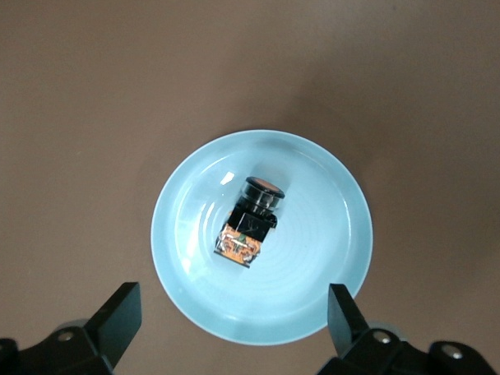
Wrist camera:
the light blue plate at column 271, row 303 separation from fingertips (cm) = 13.0
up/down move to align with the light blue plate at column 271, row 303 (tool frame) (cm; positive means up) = -5.7
